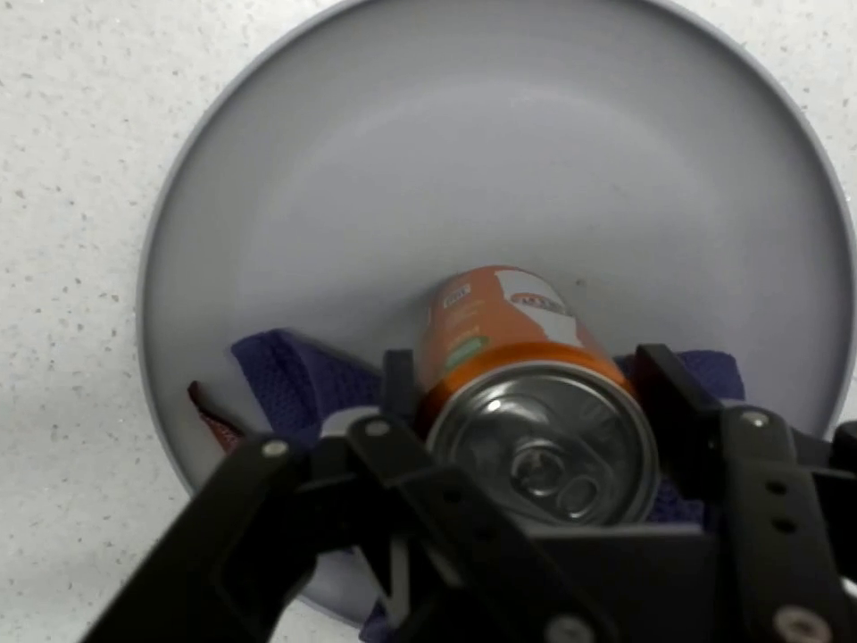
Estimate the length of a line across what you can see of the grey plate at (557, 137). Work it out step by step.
True size: about 24.4 cm
Opposite edges: (146, 254), (841, 195)
Size in the image = sqrt((841 - 146)^2 + (254 - 195)^2) = 697 px
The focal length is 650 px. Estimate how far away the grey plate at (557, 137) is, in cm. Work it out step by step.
Distance = focal length * true size / size in the image = 650 * 24.4 / 697 = 22.8 cm
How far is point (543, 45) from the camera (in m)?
0.22
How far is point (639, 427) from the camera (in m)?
0.14
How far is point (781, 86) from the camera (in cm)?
21.2
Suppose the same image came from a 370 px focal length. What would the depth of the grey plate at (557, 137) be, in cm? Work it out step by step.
Distance = focal length * true size / size in the image = 370 * 24.4 / 697 = 13.0 cm
